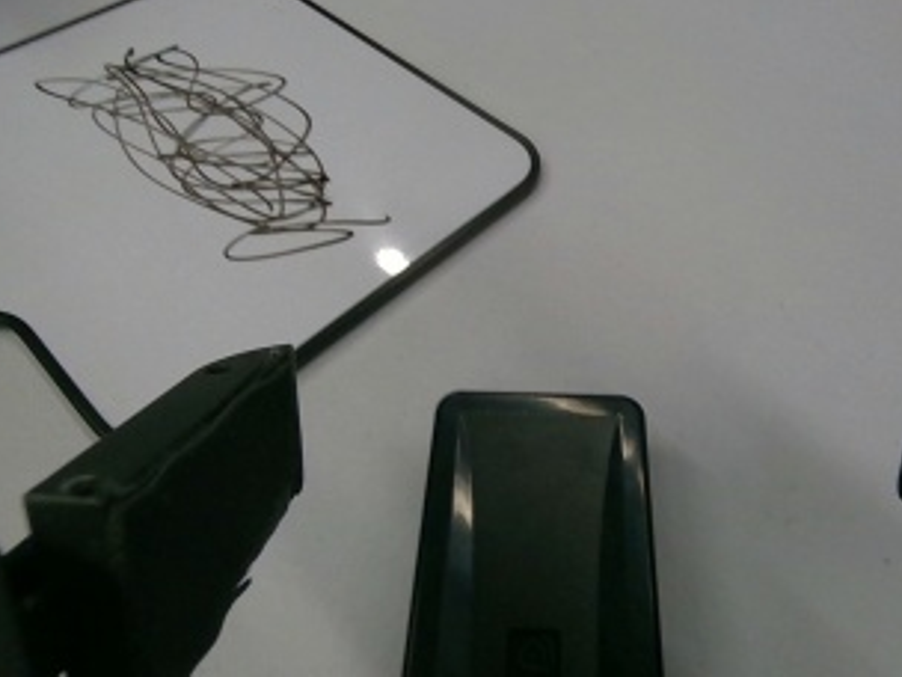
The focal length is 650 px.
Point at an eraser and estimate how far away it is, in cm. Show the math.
Position in the image: (535, 535)
Edge pixels: (419, 534), (651, 534)
Apparent size = 651 - 419 = 232 px
True size: about 4.9 cm
Depth = focal length * true size / apparent size = 650 * 4.9 / 232 = 13.7 cm
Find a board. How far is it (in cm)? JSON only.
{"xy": [200, 155], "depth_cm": 22.8}
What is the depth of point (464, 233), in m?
0.209
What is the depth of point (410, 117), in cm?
24.0
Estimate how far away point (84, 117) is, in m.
0.239
